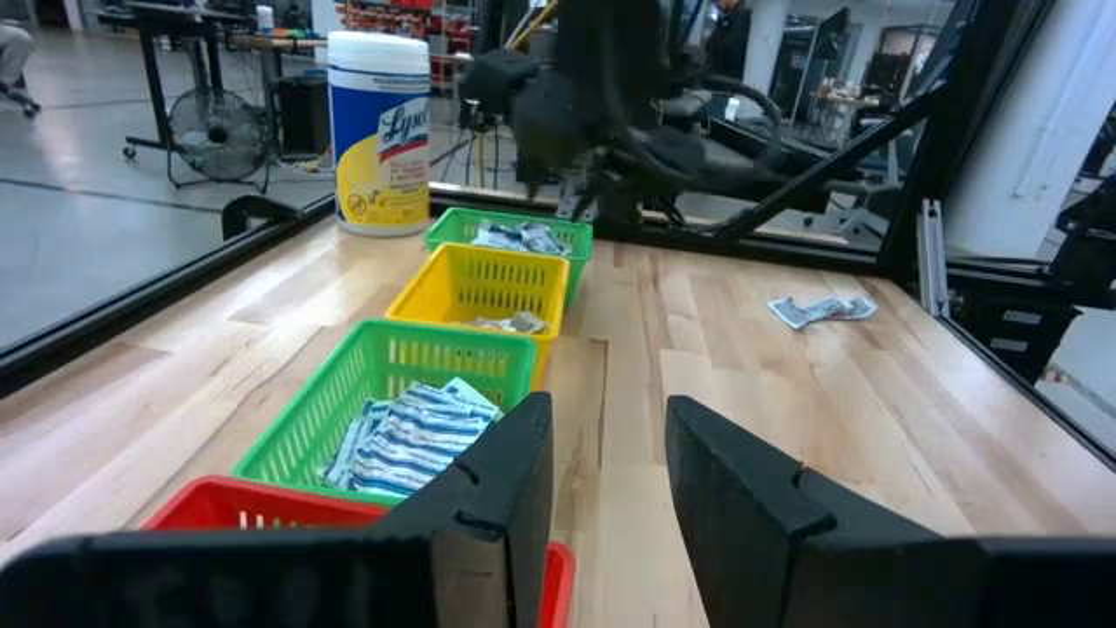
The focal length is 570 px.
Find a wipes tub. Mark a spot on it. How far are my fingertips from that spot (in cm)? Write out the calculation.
Where the fingertips would meet: pixel (615, 418), depth ≈ 11.0 cm
Wipes tub: pixel (377, 61), depth ≈ 57.8 cm
Ahead = object depth - fingertip depth = 57.8 - 11.0 = 46.8 cm
Right of the fingertips ≈ -20.1 cm
Down from the fingertips ≈ -28.5 cm
Distance = √(ahead² + right² + down²) = √(46.8² + (-20.1)² + (-28.5)²) = 58.4 cm
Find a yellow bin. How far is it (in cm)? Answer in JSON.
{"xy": [475, 281], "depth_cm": 51.2}
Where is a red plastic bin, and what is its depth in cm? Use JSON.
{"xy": [218, 503], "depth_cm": 22.9}
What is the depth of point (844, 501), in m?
0.066
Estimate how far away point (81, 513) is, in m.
0.284
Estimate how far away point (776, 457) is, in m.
0.078
